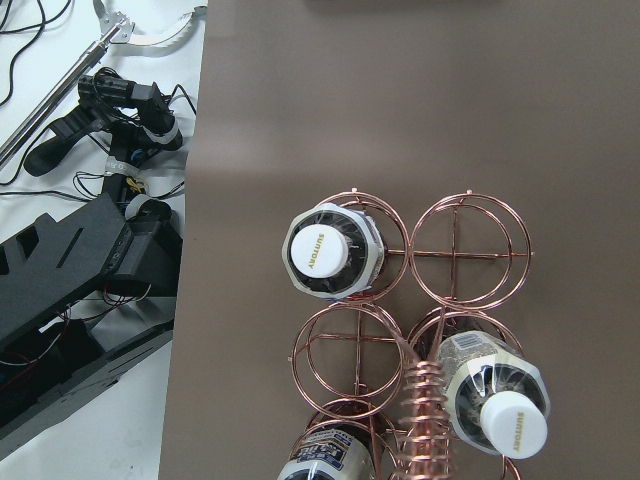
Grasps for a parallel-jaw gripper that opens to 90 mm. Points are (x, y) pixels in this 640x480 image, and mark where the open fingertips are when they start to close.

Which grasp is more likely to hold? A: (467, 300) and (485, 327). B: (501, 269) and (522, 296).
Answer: B

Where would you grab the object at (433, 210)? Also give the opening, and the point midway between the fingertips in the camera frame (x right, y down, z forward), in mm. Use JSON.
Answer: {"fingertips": [[495, 227], [520, 207]], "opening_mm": 30, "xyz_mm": [174, -24, 432]}

